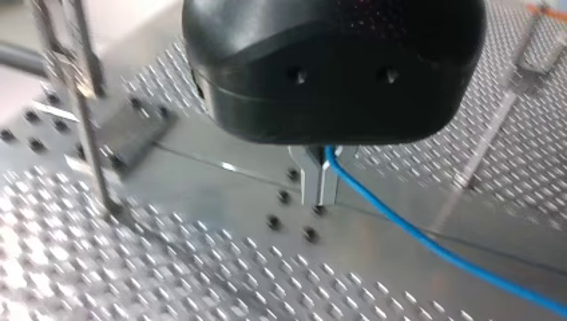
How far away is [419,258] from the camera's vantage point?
0.322m

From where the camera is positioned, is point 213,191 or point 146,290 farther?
point 213,191

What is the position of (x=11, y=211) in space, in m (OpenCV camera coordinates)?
(-0.202, 0.028, 0.297)

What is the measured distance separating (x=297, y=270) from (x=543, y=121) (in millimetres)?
393

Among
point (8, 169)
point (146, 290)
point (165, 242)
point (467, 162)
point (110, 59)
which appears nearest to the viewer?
point (146, 290)

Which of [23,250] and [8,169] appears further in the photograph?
[8,169]

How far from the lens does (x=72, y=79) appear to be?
9.13 inches

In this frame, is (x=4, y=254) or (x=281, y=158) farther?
(x=281, y=158)

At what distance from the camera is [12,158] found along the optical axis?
0.335 meters

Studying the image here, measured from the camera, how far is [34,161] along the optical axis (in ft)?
1.102

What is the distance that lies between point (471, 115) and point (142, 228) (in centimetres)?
39.0

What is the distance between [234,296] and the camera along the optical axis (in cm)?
27.5

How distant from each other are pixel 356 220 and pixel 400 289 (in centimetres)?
6.8

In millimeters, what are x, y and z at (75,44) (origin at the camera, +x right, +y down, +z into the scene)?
(-113, -68, 216)

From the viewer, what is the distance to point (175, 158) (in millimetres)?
364

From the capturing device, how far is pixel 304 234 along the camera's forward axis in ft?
1.052

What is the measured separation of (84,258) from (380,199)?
23.9 centimetres

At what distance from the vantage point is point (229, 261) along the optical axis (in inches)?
11.56

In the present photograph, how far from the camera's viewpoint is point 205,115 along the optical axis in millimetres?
414

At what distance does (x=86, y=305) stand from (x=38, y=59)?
0.364 meters

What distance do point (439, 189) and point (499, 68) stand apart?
309 millimetres

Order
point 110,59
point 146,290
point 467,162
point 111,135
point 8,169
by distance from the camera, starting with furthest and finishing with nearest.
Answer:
point 110,59 > point 467,162 > point 111,135 > point 8,169 > point 146,290

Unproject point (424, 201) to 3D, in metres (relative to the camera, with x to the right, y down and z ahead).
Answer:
(0.124, 0.026, 0.371)
